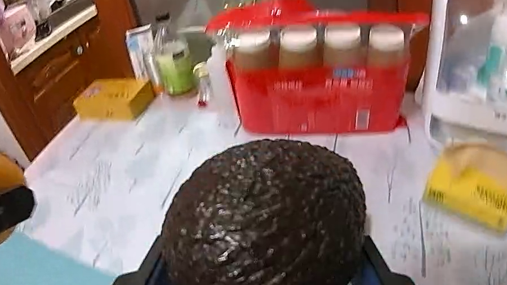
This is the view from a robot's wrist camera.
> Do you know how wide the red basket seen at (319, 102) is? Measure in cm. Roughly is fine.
Just about 29cm.
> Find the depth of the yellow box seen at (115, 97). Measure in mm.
Roughly 713mm from the viewpoint.
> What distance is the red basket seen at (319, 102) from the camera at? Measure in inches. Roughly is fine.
21in or so.
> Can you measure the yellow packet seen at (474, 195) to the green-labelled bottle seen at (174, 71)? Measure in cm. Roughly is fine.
About 60cm, straight-line.
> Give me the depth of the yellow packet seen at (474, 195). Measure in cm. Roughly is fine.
I'd estimate 39cm.
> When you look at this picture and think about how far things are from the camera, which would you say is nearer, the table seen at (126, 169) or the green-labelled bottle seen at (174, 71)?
Closer: the table
